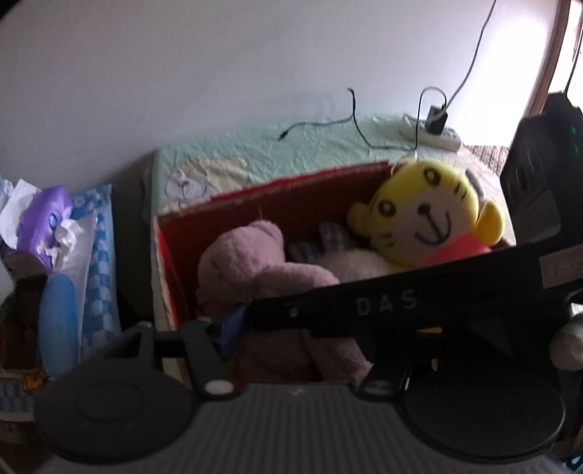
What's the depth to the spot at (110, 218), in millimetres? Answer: 380
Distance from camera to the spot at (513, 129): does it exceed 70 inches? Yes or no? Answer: No
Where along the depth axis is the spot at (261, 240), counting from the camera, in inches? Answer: 7.0
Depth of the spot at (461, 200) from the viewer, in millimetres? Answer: 210
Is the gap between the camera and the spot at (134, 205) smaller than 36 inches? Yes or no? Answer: Yes
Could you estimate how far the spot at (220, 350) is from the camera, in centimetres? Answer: 9.5
